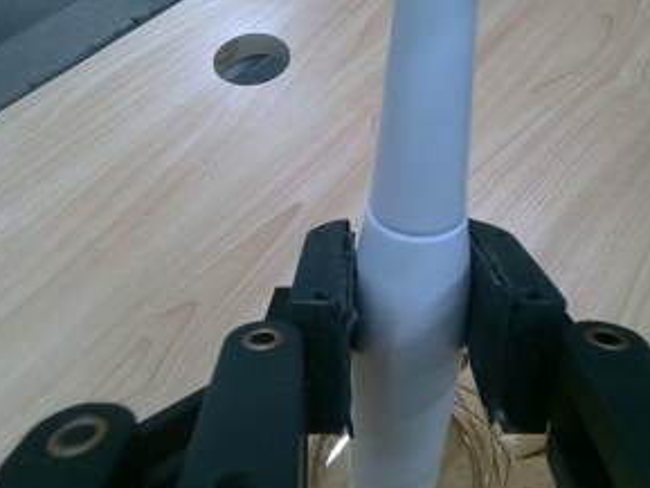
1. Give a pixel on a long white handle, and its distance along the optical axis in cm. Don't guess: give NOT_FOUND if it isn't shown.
x=417, y=133, 7.6 centimeters
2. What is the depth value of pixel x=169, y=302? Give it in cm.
23.5 centimeters
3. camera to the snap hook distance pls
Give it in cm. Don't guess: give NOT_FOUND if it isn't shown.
NOT_FOUND
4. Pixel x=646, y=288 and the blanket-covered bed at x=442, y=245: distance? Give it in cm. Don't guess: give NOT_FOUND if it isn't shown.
NOT_FOUND
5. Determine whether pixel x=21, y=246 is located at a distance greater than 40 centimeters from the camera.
no
